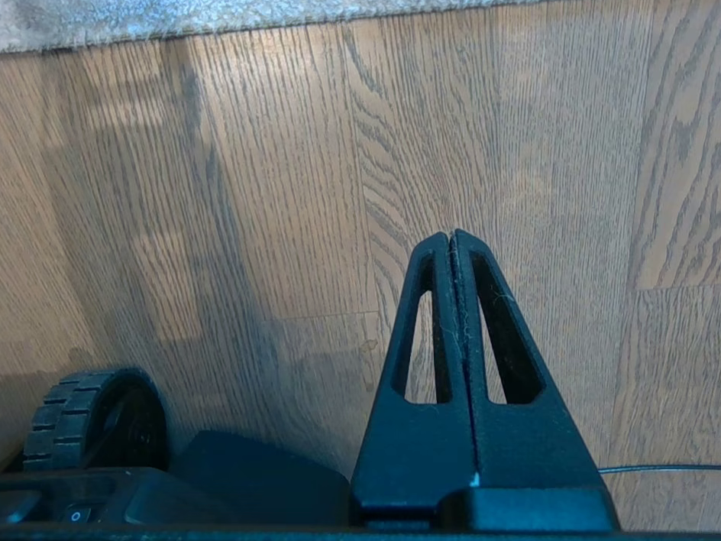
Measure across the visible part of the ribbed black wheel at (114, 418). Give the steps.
Physical span ≈ 12.4 cm
Edges: (32, 420), (164, 418)
Span in pixels = √((164 - 32)² + (420 - 418)²) = 132 px
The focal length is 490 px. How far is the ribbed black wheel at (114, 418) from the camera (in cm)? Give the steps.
Distance from the camera = focal length × physical span / span in pixels = 490 × 12.4 / 132 = 46.0 cm
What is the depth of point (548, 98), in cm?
41.5
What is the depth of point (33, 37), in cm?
38.6
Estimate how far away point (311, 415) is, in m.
0.56
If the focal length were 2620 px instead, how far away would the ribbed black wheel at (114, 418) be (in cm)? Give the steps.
Distance from the camera = focal length × physical span / span in pixels = 2620 × 12.4 / 132 = 246.1 cm
